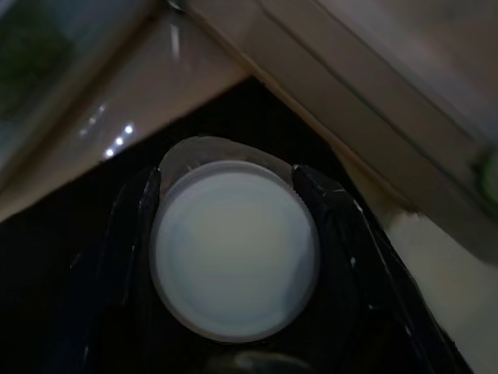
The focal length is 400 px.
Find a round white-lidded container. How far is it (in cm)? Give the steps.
Pixel: (232, 250)
Endpoints: (151, 231), (319, 252)
Apparent size = sqrt((319 - 151)^2 + (252 - 231)^2) = 169 px
Actual size ≈ 3.4 cm
Depth = focal length * actual size / apparent size = 400 * 3.4 / 169 = 8.0 cm
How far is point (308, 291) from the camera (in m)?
0.077
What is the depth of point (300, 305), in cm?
7.7
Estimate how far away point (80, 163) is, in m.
0.633
